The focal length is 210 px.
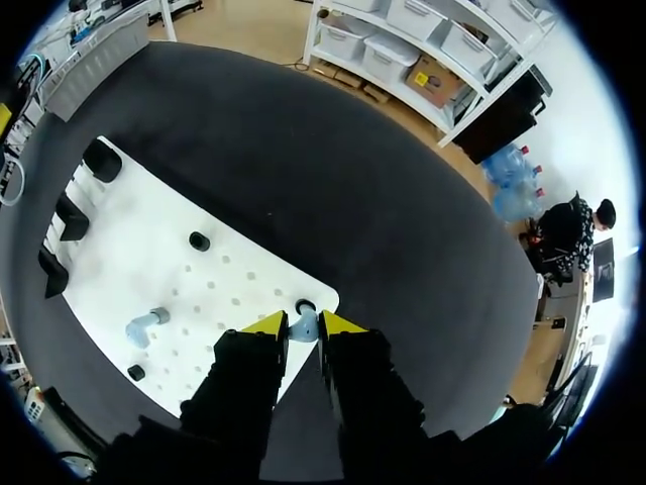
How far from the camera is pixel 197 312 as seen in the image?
0.121 metres

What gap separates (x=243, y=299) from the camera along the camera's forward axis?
0.128m

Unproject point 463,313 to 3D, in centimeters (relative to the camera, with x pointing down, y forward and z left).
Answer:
(7.6, 15.9, -15.0)

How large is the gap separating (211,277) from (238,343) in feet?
0.213

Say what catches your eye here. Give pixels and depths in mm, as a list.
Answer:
- light blue earbud (300, 327): 100 mm
- black peg (302, 303): 133 mm

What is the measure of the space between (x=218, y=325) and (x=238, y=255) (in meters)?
0.050

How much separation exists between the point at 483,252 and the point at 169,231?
0.974 ft

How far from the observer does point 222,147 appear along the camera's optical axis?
0.156 meters

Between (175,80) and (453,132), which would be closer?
(175,80)

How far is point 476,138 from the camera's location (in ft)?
3.591

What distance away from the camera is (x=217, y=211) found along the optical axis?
0.145 m

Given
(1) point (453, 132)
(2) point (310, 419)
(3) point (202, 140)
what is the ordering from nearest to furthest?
(2) point (310, 419) < (3) point (202, 140) < (1) point (453, 132)

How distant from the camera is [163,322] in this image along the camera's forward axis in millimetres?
109

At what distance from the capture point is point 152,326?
0.111m

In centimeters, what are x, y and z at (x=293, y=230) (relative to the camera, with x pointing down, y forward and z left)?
(-0.4, 15.0, 1.2)

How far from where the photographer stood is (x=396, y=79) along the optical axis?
39.03 inches

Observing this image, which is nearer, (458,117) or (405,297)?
(405,297)

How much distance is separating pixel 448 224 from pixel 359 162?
0.105m
